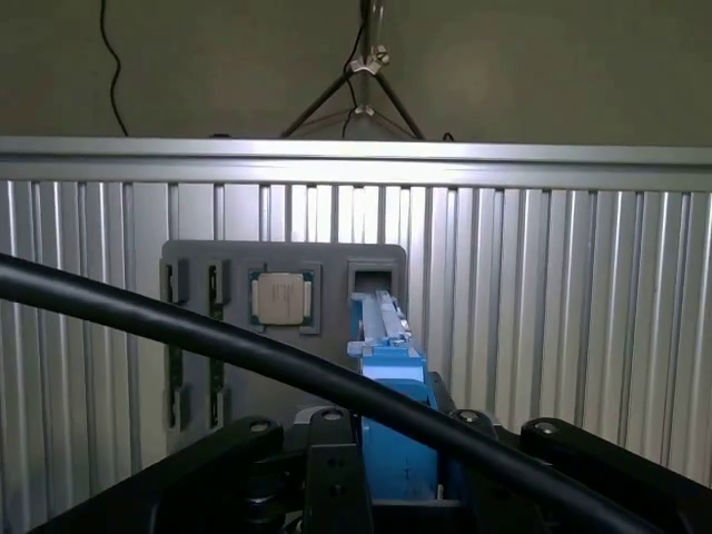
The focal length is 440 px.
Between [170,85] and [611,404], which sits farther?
[170,85]

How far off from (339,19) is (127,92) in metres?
0.614

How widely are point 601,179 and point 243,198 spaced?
309mm

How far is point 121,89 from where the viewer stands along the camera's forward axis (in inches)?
46.68

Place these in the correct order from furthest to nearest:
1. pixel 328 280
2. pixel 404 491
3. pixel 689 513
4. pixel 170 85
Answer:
pixel 170 85 > pixel 328 280 > pixel 404 491 > pixel 689 513

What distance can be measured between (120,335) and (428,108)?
3.516 ft

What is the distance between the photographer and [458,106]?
4.032ft

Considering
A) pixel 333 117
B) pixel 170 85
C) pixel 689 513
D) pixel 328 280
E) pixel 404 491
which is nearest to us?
pixel 689 513

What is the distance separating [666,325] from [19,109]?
153.2 centimetres

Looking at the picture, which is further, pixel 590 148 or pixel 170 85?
pixel 170 85

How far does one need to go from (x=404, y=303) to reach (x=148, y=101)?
3.697 ft

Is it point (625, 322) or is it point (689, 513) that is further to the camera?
point (625, 322)

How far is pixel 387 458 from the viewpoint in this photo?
0.366 ft

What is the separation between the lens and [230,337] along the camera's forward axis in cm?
7.6

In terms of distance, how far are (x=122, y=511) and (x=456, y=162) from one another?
13.91 inches

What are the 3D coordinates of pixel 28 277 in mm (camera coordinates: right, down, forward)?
(-51, 1, 68)

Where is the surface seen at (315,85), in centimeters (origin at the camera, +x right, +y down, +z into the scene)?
(-10.9, -50.8, 118.6)

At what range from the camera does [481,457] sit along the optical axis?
0.264ft

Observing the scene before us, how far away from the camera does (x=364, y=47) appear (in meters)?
0.754

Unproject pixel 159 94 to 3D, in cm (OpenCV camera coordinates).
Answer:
(-53.5, -48.6, 118.6)

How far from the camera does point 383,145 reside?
372 mm

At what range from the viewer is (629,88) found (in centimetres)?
123.2

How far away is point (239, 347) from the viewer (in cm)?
7.6
